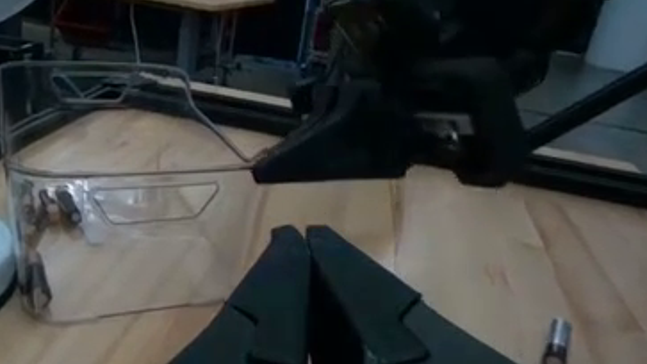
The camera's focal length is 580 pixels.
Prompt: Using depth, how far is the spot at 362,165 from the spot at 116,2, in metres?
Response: 3.074 m

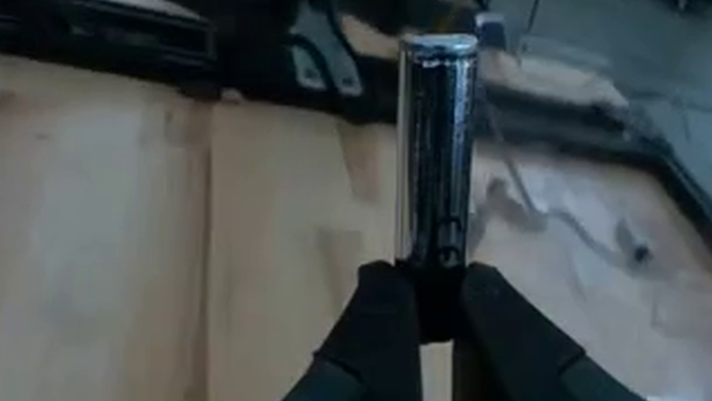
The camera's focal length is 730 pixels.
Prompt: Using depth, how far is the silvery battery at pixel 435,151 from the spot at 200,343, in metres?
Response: 0.274 m

